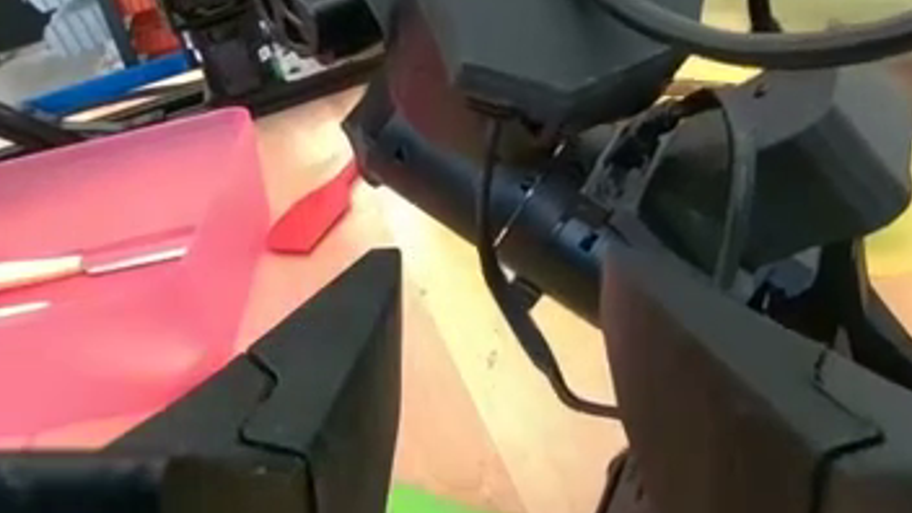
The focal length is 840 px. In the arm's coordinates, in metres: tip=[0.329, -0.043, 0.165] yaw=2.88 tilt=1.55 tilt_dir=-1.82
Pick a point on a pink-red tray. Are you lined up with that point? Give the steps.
Pink-red tray: at (130, 156)
Where the gripper would land if it went straight down: below the image
Error right in the image ≈ -0.216 m
Error up in the image ≈ 0.368 m
Image right, in the arm's axes = (cos(yaw), sin(yaw)) = (cos(2.88), sin(2.88)) = (-0.966, 0.259)
Image up, in the arm's axes = (-sin(yaw), cos(yaw)) = (-0.259, -0.966)
Move = error right × image right + error up × image up = -0.216 × (-0.966, 0.259) + 0.368 × (-0.259, -0.966) = (0.113, -0.411) m
Target = tip + move = (0.329, -0.043) + (0.113, -0.411) = (0.442, -0.454) m
Distance to move = √(0.113² + (-0.411)²) = 0.426 m
Lined up (within 0.02 m)? 0.426 ≥ 0.02, so no
